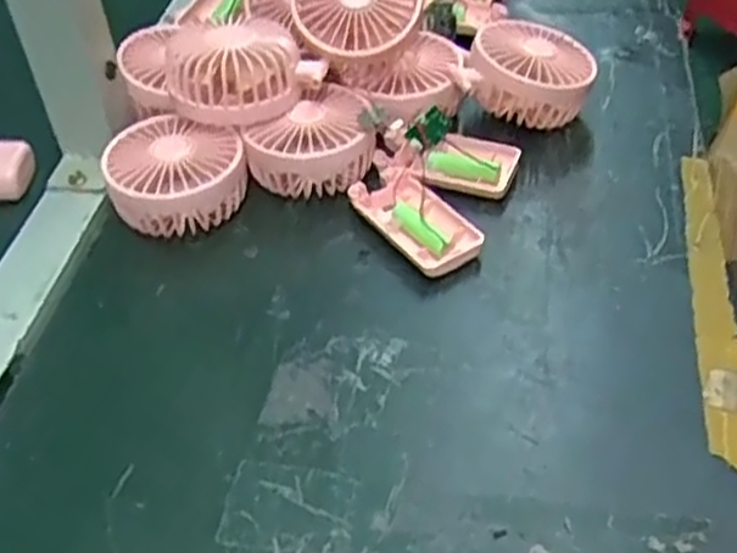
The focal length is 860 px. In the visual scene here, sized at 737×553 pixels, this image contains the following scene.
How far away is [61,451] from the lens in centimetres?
44.7

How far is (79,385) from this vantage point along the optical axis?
480mm

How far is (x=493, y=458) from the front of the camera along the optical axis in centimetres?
42.1

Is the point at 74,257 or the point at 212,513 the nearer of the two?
the point at 212,513

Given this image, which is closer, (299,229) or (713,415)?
(713,415)

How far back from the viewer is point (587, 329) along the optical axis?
0.476 meters

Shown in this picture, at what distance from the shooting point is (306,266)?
1.729ft

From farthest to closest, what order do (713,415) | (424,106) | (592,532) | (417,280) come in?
(424,106)
(417,280)
(713,415)
(592,532)

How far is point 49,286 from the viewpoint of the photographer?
524 millimetres

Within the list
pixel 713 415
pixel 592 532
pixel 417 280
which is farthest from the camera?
pixel 417 280

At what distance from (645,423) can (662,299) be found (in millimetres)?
91

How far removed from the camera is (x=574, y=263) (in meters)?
0.518

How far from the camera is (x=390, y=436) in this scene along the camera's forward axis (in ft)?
1.437

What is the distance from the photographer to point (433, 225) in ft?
1.737

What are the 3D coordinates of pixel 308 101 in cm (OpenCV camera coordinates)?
(-4.0, -11.7, 57.9)

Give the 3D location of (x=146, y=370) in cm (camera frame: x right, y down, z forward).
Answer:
(-12.4, 5.3, 48.9)

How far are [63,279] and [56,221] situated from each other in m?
0.052

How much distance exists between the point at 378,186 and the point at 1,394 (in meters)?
0.257

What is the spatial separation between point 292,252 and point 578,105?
22.7 centimetres

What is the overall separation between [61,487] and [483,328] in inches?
9.28

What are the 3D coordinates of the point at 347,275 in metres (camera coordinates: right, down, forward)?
(-0.012, 0.000, 0.522)

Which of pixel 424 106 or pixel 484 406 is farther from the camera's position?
pixel 424 106

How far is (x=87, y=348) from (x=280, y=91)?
199mm
